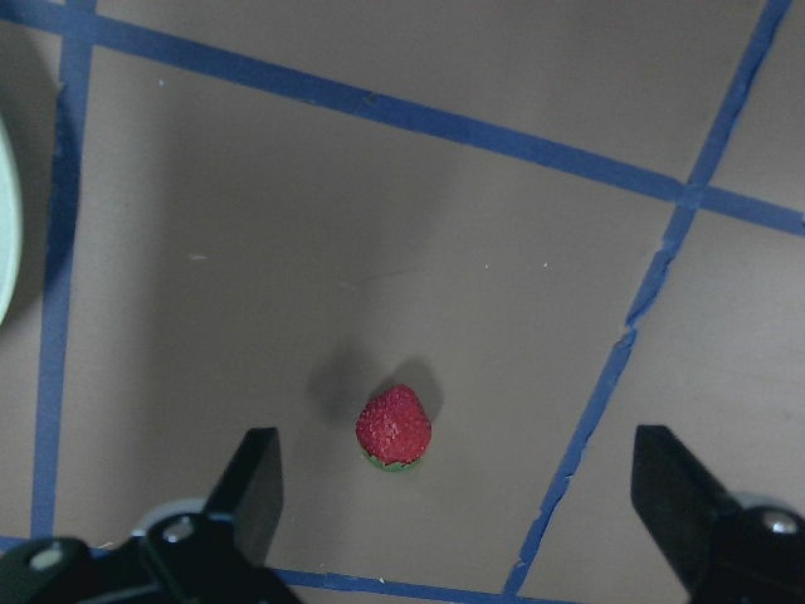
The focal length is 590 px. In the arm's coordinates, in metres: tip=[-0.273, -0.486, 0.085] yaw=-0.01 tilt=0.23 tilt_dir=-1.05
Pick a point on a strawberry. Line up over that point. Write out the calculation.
Strawberry: at (393, 428)
Going straight down, the gripper lands at: (416, 301)
Offset right in the image ≈ -0.014 m
Offset up in the image ≈ -0.049 m
Image right, in the arm's axes = (cos(yaw), sin(yaw)) = (cos(-0.01), sin(-0.01)) = (1.000, -0.010)
Image up, in the arm's axes = (-sin(yaw), cos(yaw)) = (0.010, 1.000)
Move = offset right × image right + offset up × image up = -0.014 × (1.000, -0.010) + (-0.049) × (0.010, 1.000) = (-0.014, -0.049) m
Target = tip + move = (-0.273, -0.486) + (-0.014, -0.049) = (-0.287, -0.535) m
Distance to move = √((-0.014)² + (-0.049)²) = 0.051 m
Lined up already (within 0.02 m)? 0.051 ≥ 0.02, so no
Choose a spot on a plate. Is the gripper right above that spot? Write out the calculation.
Plate: at (9, 183)
Going straight down, the gripper lands at: (416, 301)
Offset right in the image ≈ -0.136 m
Offset up in the image ≈ 0.062 m
Image right, in the arm's axes = (cos(yaw), sin(yaw)) = (cos(-0.01), sin(-0.01)) = (1.000, -0.010)
Image up, in the arm's axes = (-sin(yaw), cos(yaw)) = (0.010, 1.000)
Move = offset right × image right + offset up × image up = -0.136 × (1.000, -0.010) + 0.062 × (0.010, 1.000) = (-0.135, 0.063) m
Target = tip + move = (-0.273, -0.486) + (-0.135, 0.063) = (-0.408, -0.423) m
Distance to move = √((-0.135)² + 0.063²) = 0.149 m
Lined up (within 0.02 m)? 0.149 ≥ 0.02, so no
